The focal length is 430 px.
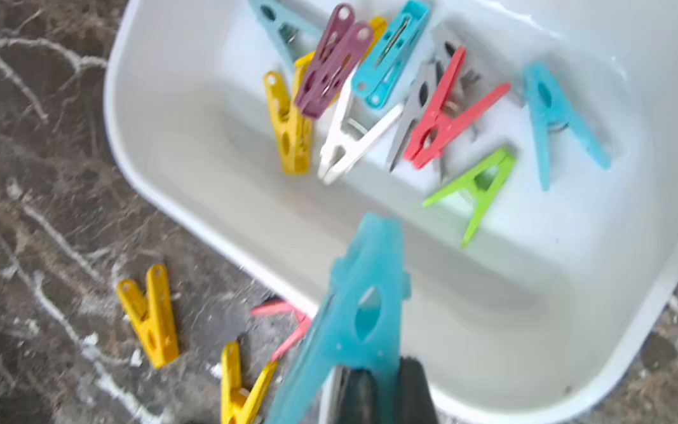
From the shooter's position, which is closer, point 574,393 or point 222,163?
point 574,393

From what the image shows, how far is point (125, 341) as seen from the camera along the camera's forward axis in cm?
31.2

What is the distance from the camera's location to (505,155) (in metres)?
0.196

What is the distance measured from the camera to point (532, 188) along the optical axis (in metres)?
0.200

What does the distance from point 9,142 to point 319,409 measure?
0.286 meters

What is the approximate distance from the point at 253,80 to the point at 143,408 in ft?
0.690

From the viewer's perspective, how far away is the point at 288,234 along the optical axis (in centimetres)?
22.1

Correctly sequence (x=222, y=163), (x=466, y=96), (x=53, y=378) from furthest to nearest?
1. (x=53, y=378)
2. (x=222, y=163)
3. (x=466, y=96)

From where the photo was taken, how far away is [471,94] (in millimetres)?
198

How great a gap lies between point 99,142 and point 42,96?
0.201 ft

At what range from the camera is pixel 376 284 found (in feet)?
0.283

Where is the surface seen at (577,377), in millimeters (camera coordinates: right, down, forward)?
(85, 54, 152)

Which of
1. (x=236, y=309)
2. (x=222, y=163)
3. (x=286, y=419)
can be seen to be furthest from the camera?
(x=236, y=309)

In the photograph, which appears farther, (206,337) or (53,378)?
(53,378)

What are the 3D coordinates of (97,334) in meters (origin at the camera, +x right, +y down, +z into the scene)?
(-0.159, 0.073, 0.321)

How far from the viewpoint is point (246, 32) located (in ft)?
0.816

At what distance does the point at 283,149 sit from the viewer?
23.7 cm

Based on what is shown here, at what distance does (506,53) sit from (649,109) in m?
0.066

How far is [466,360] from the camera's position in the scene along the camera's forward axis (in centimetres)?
18.2

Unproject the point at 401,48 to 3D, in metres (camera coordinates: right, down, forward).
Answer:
(0.031, -0.074, 0.198)

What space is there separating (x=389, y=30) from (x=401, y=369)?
0.512 ft

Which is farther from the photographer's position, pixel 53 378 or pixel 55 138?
pixel 53 378

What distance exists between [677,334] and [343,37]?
198mm
